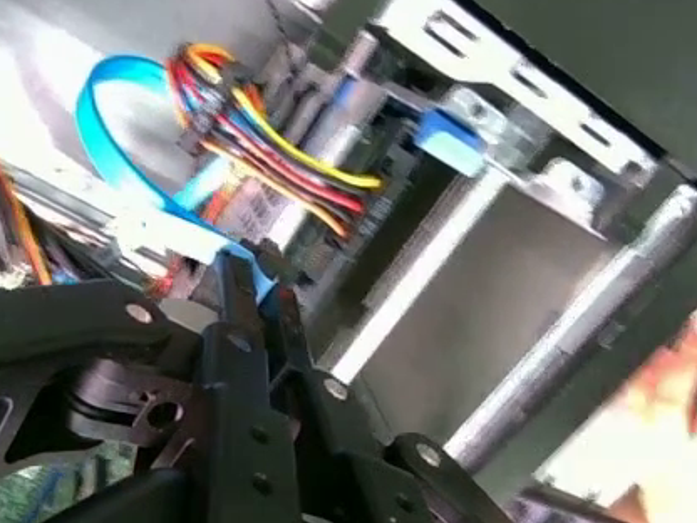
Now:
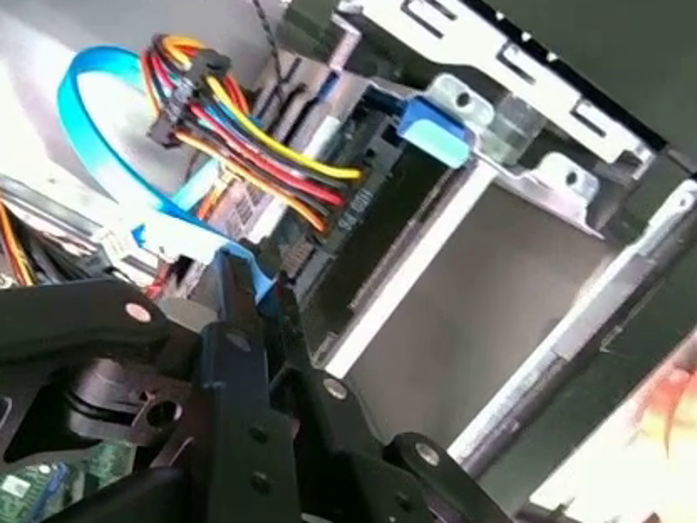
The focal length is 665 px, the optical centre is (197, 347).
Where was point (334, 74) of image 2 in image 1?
[349, 77]
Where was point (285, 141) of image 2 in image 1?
[301, 143]
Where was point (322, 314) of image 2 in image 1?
[340, 310]
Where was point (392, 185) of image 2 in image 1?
[409, 192]
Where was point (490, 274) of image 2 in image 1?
[491, 264]
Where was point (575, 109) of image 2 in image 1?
[584, 122]
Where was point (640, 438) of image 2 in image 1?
[626, 412]
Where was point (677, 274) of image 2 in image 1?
[674, 274]
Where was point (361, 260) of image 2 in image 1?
[376, 261]
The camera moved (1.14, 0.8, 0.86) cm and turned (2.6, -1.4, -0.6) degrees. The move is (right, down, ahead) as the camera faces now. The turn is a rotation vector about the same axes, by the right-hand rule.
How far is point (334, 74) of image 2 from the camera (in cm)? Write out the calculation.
In image 1: (349, 77)
Lens distortion: small
Corrected for the turn = (349, 77) rotated by (-2.6, 1.4, 0.6) degrees = (366, 112)
Parallax in y = 112 - 74 = 38 px
Pixels from centre = 112 - 347 = -235 px
Depth = (focal length · move down - pixels from centre · move ahead) / parallax = (665 · 0.8 - (-235) · 0.86) / 38 = (532 - (-202.1)) / 38 = 734.1 / 38 = 19.3 cm
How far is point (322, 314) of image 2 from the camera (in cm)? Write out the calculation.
In image 1: (340, 310)
Lens distortion: small
Corrected for the turn = (340, 310) rotated by (-2.6, 1.4, 0.6) degrees = (357, 342)
Parallax in x = 357 - 322 = 35 px
Pixels from centre = 357 - 197 = 160 px
Depth = (focal length · move right - pixels from centre · move ahead) / parallax = (665 · 1.14 - 160 · 0.86) / 35 = (758.1 - 137.6) / 35 = 620.5 / 35 = 17.7 cm
